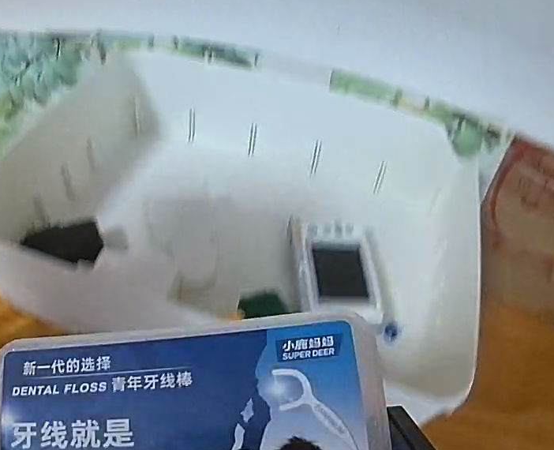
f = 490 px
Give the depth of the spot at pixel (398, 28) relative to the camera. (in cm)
Close to 34.0 cm.
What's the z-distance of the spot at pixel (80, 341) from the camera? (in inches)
3.9 in, roughly.
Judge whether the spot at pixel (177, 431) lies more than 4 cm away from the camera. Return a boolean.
true
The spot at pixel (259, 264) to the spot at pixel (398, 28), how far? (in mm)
It's about 208 mm.
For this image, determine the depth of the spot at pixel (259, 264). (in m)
The depth is 0.364 m.
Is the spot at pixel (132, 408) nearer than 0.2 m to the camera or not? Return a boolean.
true
